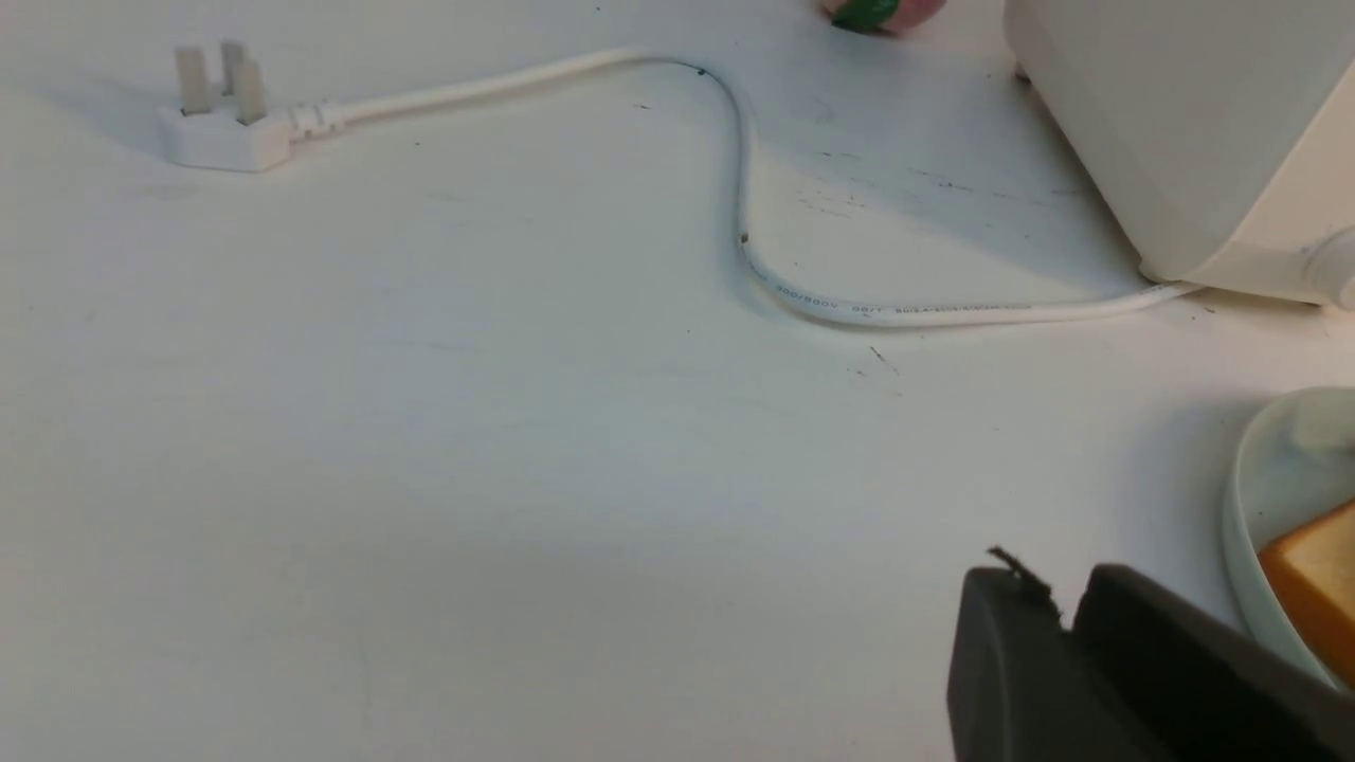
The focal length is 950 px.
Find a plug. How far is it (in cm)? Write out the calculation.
Position in the image: (223, 133)
Edges: (245, 170), (255, 61)
Size in the image = sqrt((255 - 245)^2 + (170 - 61)^2) = 109 px
Real size ≈ 3.5 cm
Depth = focal length * real size / size in the image = 950 * 3.5 / 109 = 30.5 cm
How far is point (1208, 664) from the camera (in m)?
0.093
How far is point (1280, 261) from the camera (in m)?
0.349
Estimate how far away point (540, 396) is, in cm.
26.2
